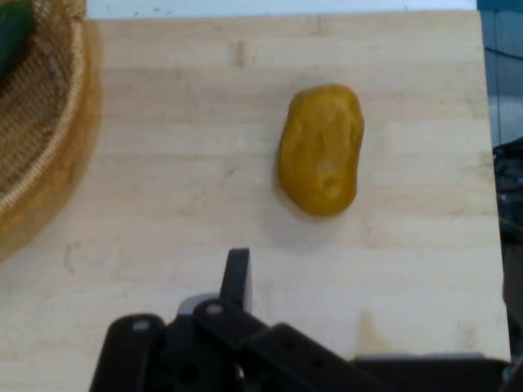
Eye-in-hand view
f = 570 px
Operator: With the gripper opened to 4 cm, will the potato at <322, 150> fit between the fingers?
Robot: no
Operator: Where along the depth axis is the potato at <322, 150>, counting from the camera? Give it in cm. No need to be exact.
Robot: about 38 cm
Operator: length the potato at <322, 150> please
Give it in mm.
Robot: about 92 mm
